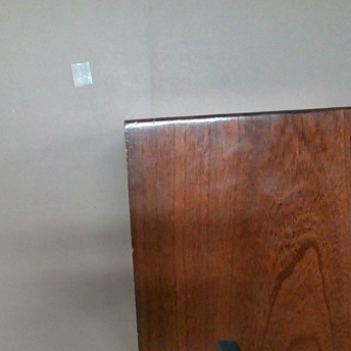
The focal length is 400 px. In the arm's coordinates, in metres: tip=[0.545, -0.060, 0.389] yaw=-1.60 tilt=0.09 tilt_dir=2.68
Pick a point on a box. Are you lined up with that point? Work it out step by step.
Box: pixel (274, 267)
Going straight down, the gripper lands at: (128, 195)
Offset right in the image ≈ 0.136 m
Offset up in the image ≈ -0.034 m
Image right, in the arm's axes = (cos(yaw), sin(yaw)) = (cos(-1.60), sin(-1.60)) = (-0.029, -1.000)
Image up, in the arm's axes = (-sin(yaw), cos(yaw)) = (1.000, -0.029)
Move = offset right * image right + offset up * image up = 0.136 * (-0.029, -1.000) + (-0.034) * (1.000, -0.029) = (-0.038, -0.135) m
Target = tip + move = (0.545, -0.060) + (-0.038, -0.135) = (0.507, -0.195) m
Length of the move = sqrt((-0.038)^2 + (-0.135)^2) = 0.140 m
Lined up (within 0.02 m)? 0.140 >= 0.02, so no
